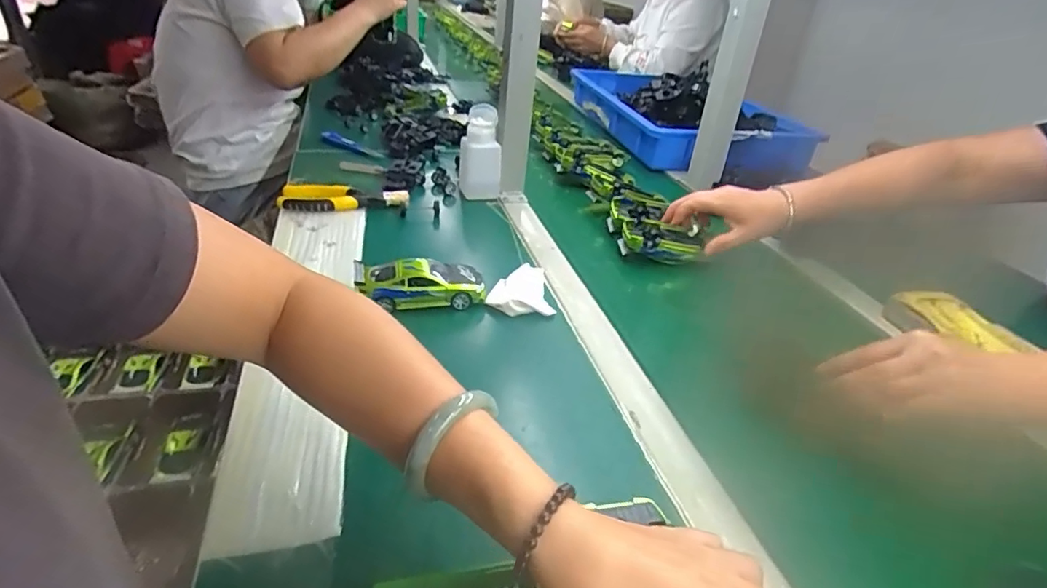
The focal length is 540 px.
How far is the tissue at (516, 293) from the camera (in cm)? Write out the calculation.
Endpoints: (484, 302), (547, 302)
True span ≈ 7.0 cm
Span in the image = 547 - 484 = 63 px
Depth = focal length · true span / span in the image = 540 · 7.0 / 63 = 60.0 cm
